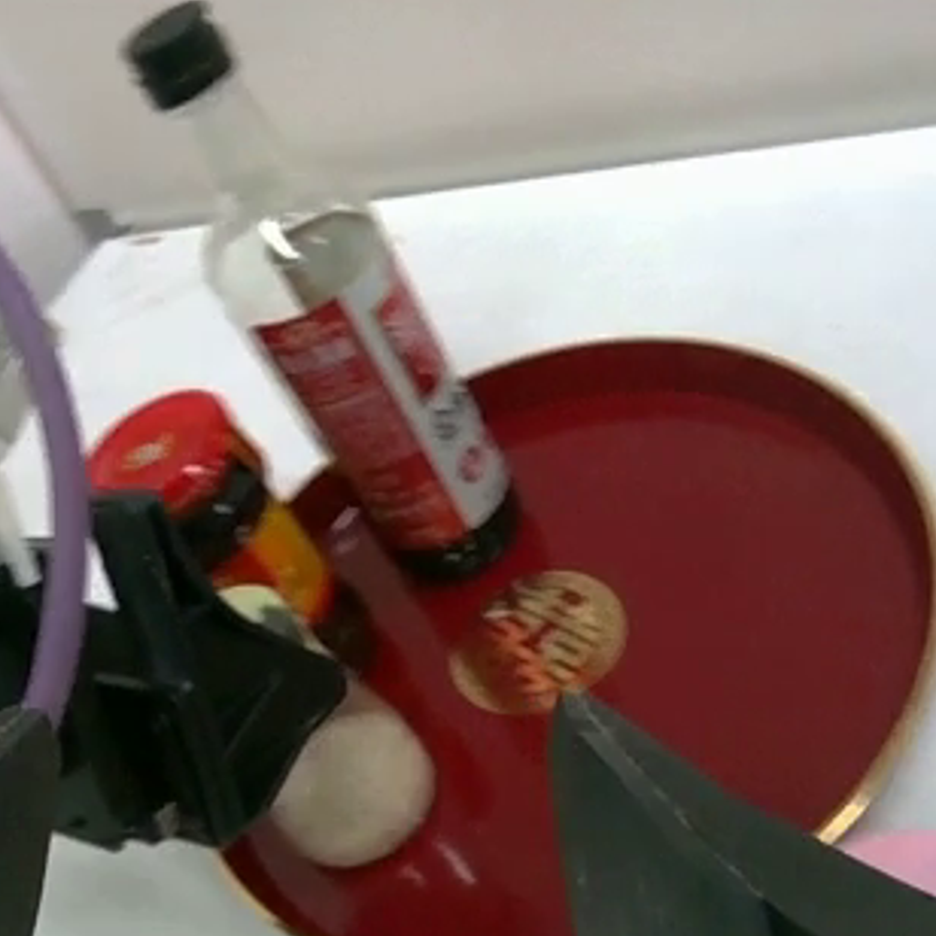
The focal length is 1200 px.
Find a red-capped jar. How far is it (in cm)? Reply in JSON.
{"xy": [183, 454], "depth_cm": 42.4}
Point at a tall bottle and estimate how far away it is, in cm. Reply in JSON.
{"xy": [305, 271], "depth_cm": 41.2}
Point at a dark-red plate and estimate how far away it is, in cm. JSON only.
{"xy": [721, 563], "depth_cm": 45.9}
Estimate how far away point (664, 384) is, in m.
0.532
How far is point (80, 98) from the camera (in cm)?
88.7
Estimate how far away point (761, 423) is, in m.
0.496
